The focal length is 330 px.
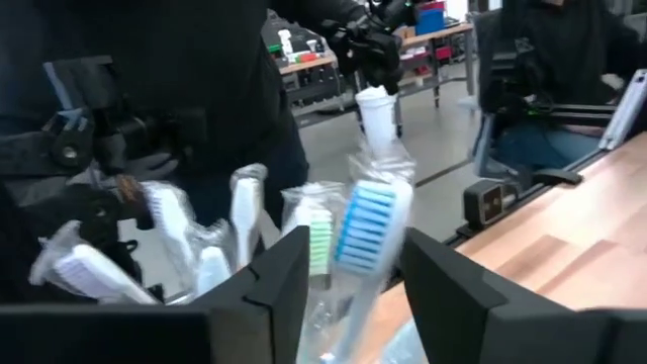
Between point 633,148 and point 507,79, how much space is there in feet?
1.01

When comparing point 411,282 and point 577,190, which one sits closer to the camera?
point 411,282

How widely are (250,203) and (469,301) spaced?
0.15 metres

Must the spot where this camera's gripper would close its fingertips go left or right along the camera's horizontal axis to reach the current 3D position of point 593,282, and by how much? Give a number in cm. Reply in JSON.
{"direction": "right", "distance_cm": 24.7}

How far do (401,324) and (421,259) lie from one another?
0.26m

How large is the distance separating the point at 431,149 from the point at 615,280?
291.4 cm

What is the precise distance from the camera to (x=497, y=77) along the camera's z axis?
0.78 m

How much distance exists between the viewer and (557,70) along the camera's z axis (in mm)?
781

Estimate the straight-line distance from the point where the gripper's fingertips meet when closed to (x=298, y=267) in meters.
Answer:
0.03

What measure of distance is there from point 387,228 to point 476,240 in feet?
1.15

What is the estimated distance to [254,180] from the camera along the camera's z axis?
0.652ft

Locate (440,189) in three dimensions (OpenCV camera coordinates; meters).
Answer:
(0.831, 0.045, 2.335)

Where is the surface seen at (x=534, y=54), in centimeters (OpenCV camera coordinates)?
(46.7, -28.6, 72.2)

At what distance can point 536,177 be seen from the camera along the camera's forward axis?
51.2 cm

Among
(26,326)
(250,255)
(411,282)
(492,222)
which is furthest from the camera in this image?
(492,222)

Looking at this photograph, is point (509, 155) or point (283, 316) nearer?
point (283, 316)

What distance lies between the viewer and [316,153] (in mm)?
3632

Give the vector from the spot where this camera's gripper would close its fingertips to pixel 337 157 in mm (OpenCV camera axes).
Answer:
(132, -288, 3305)

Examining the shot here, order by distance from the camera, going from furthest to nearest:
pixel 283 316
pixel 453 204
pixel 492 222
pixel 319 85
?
pixel 319 85, pixel 453 204, pixel 492 222, pixel 283 316

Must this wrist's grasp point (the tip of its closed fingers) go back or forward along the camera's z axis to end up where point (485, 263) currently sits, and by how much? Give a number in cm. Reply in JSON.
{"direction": "forward", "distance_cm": 25.7}

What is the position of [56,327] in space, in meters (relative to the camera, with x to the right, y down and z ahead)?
(-0.028, 0.015, 0.035)

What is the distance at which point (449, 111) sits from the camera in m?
4.07

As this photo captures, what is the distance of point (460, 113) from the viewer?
3.89m

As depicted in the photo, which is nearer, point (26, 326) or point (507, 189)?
point (26, 326)

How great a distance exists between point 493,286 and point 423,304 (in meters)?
0.02

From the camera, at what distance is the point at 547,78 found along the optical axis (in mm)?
761

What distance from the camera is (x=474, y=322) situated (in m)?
0.06
